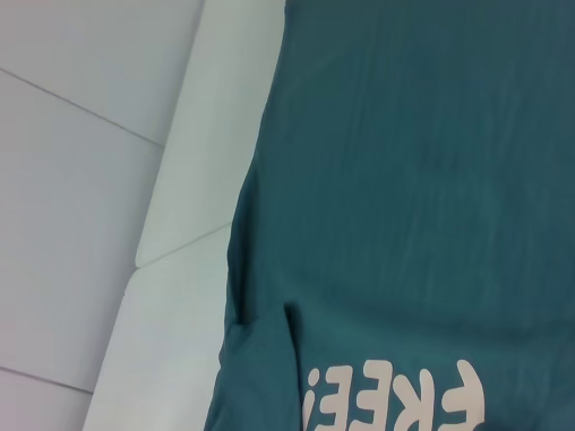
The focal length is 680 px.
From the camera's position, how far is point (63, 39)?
0.994 meters

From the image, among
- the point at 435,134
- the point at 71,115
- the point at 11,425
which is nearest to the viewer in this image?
the point at 435,134

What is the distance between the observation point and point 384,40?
2.014 ft

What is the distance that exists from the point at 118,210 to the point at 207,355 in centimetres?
39.5

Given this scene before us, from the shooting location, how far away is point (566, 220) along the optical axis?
376 mm

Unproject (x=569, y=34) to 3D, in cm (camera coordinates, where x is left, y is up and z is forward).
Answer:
(-17.3, 11.1, 42.6)

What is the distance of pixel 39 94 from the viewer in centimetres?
95.9

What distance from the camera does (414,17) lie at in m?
0.584

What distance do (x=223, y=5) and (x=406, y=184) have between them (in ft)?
2.201

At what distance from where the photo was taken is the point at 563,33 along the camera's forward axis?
1.415 feet

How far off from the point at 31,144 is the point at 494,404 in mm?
761

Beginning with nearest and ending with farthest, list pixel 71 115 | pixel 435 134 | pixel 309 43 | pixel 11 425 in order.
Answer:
pixel 435 134 → pixel 309 43 → pixel 11 425 → pixel 71 115

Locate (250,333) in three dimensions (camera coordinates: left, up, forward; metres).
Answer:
(0.033, -0.105, 0.609)

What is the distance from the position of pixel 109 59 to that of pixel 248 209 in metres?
0.461

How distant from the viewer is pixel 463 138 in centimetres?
47.3

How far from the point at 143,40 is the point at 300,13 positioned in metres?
0.372

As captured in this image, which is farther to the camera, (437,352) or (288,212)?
(288,212)

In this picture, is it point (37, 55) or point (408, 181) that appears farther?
point (37, 55)

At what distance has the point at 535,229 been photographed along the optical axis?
39.0 centimetres

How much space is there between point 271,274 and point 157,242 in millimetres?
334

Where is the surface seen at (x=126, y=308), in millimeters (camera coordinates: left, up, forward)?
(218, -125, 926)

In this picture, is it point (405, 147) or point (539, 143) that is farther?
point (405, 147)

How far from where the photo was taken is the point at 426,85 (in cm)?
53.3
